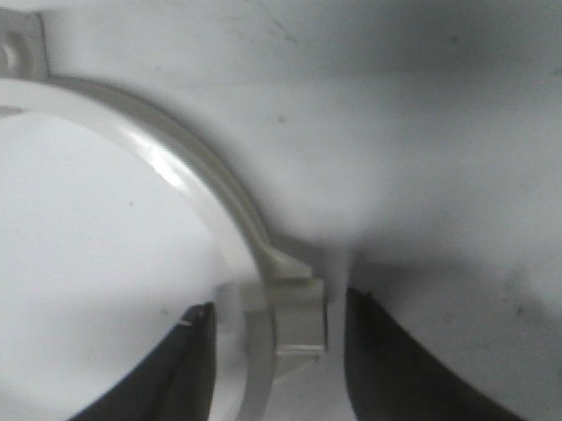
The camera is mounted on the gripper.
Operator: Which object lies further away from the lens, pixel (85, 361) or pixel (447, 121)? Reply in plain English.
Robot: Between pixel (85, 361) and pixel (447, 121), the object deeper in the scene is pixel (85, 361).
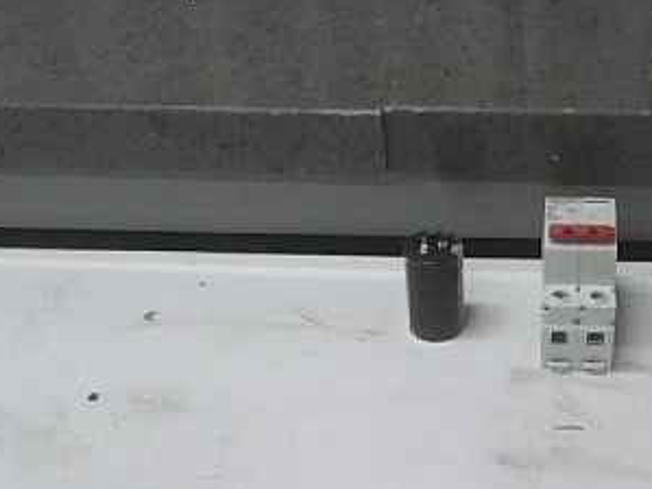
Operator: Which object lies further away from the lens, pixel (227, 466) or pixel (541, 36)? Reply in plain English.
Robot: Between pixel (227, 466) and pixel (541, 36), the object deeper in the scene is pixel (541, 36).
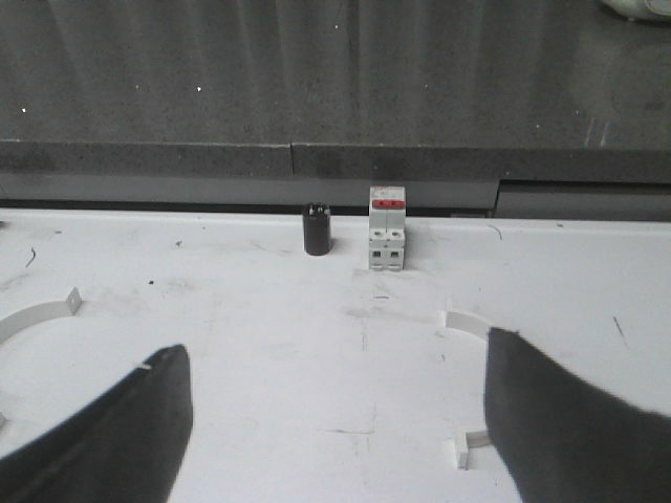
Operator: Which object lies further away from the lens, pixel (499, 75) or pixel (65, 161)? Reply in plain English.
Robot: Between pixel (499, 75) and pixel (65, 161), the object deeper in the scene is pixel (499, 75).
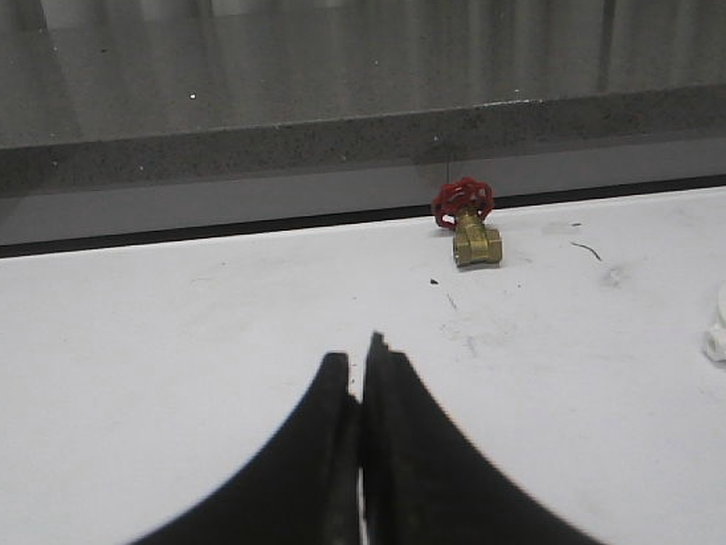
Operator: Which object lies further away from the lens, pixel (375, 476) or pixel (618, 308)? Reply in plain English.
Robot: Between pixel (375, 476) and pixel (618, 308), the object deeper in the scene is pixel (618, 308).
